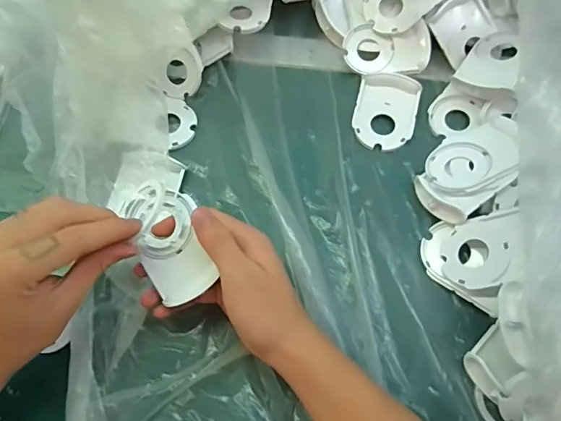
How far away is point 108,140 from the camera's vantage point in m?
0.374

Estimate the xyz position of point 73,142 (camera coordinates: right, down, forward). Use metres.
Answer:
(-0.170, -0.056, 0.360)

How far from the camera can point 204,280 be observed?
307 mm

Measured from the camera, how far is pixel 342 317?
0.348 m

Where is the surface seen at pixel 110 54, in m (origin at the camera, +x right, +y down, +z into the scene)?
(-0.136, -0.125, 0.351)

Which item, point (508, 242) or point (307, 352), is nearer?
point (307, 352)

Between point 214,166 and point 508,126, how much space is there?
259 millimetres

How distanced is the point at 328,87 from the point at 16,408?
381mm

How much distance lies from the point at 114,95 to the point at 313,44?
216 mm

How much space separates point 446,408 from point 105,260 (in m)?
0.253

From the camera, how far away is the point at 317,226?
0.383m

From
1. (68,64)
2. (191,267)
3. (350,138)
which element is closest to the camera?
(191,267)

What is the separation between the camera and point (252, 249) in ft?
0.998

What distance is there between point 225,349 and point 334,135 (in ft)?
0.705

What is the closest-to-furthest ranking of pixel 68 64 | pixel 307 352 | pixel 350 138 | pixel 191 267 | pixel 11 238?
pixel 11 238 < pixel 307 352 < pixel 191 267 < pixel 68 64 < pixel 350 138

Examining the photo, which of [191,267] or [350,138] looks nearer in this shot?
[191,267]

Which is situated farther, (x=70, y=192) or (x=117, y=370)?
(x=70, y=192)

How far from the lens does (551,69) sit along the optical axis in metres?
0.341

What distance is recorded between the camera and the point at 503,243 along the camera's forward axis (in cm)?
32.9

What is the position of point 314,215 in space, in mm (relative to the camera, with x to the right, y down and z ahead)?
(30, 5, 388)

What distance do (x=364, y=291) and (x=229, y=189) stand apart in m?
0.146

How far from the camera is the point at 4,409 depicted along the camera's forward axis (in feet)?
1.062

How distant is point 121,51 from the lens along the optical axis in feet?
1.169
